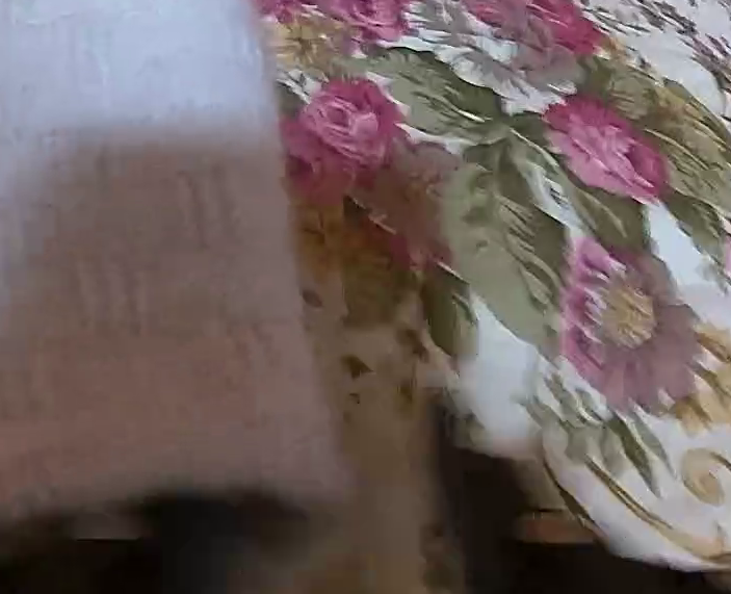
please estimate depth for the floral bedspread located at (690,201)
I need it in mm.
around 214 millimeters
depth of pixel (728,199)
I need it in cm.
around 22.5 centimeters
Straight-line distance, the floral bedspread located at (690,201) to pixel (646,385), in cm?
around 9.2 centimeters
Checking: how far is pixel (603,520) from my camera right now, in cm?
around 13.1 centimeters
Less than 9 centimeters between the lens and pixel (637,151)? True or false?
false
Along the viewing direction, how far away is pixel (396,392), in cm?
around 13.8 centimeters
